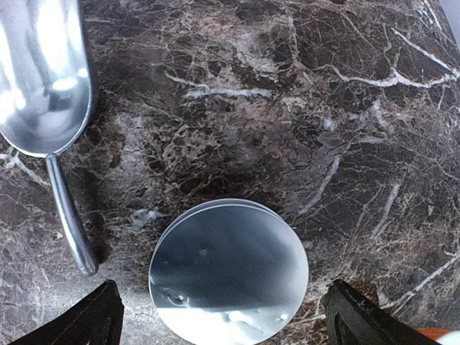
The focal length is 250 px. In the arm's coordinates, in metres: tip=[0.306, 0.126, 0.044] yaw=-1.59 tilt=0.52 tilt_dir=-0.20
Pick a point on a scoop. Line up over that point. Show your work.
Scoop: pixel (47, 78)
Spot straight below the gripper: (220, 282)
Gap right in the picture ~ -0.081 m
Gap up in the picture ~ 0.094 m
Picture right, in the arm's axes = (cos(yaw), sin(yaw)) = (cos(-1.59), sin(-1.59)) = (-0.019, -1.000)
Picture up, in the arm's axes = (-sin(yaw), cos(yaw)) = (1.000, -0.019)
Move = gap right * picture right + gap up * picture up = -0.081 * (-0.019, -1.000) + 0.094 * (1.000, -0.019) = (0.096, 0.079) m
Target = tip + move = (0.306, 0.126) + (0.096, 0.079) = (0.402, 0.205) m
Length of the move = sqrt(0.096**2 + 0.079**2) = 0.124 m
Lined up before the move (within 0.02 m)? 0.124 >= 0.02, so no
